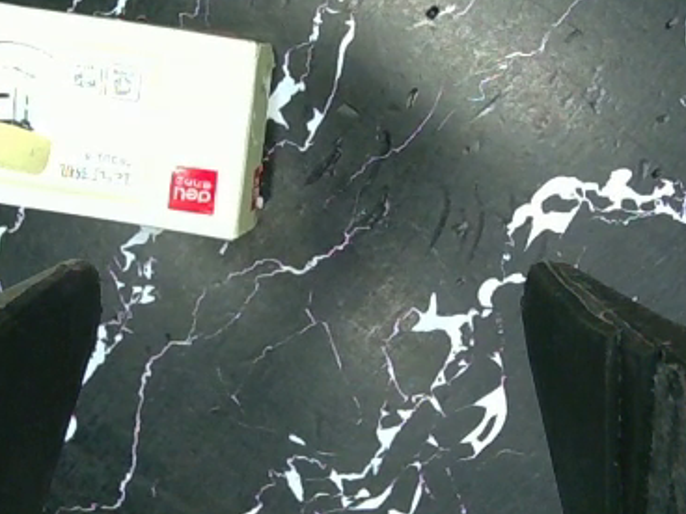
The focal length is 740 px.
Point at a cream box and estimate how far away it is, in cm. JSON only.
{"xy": [51, 110], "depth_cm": 19.4}
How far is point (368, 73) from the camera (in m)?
0.226
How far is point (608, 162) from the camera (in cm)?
23.0
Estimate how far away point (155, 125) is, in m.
0.195
